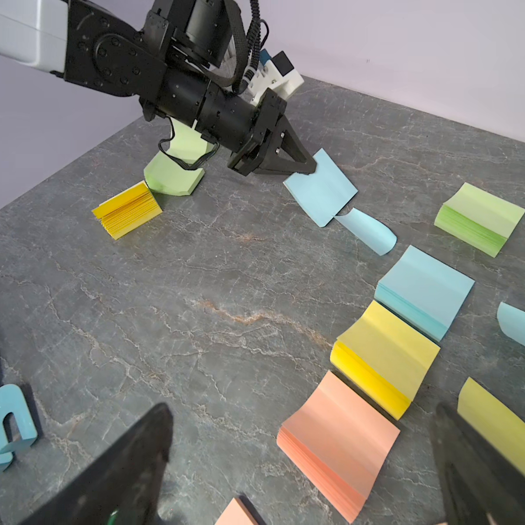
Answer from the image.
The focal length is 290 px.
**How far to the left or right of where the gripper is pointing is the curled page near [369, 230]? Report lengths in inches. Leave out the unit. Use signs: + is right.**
3.5

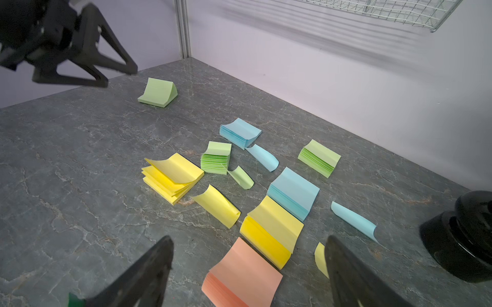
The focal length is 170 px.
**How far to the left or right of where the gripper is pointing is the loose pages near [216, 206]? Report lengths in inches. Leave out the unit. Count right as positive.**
-2.2

